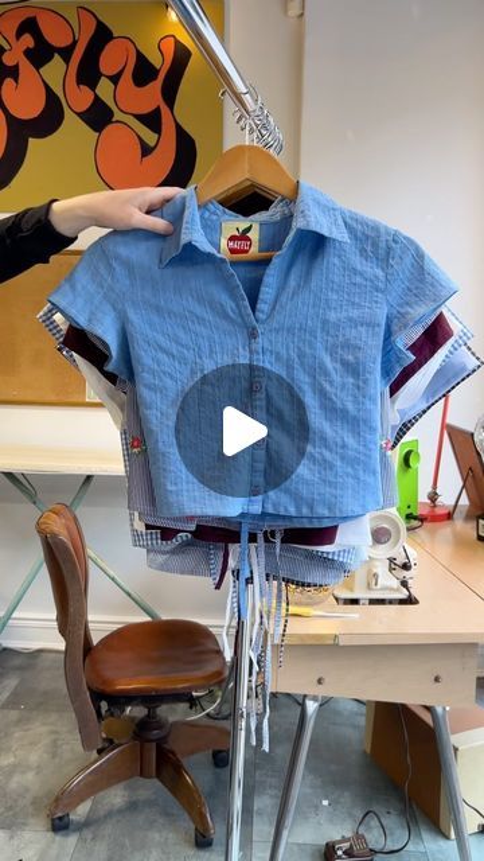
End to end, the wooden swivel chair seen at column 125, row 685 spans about 0.91 meters.
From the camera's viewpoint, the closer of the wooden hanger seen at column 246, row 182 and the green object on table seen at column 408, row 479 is the wooden hanger.
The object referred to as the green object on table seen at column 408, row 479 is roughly 0.21 meters long.
